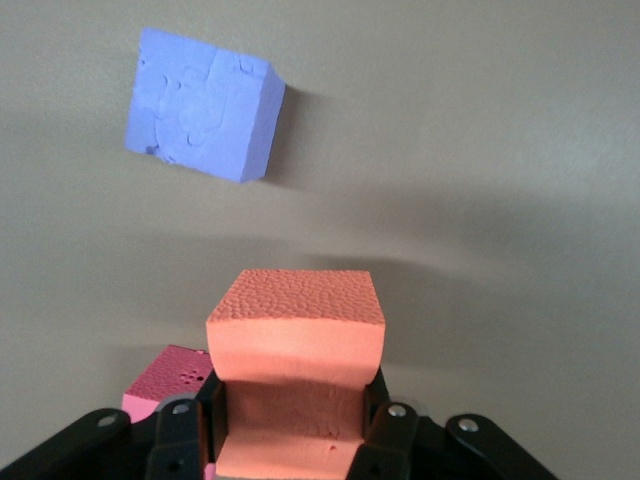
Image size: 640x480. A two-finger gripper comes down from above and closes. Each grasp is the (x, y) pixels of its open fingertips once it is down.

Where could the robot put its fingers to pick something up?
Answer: [[214, 181], [217, 39]]

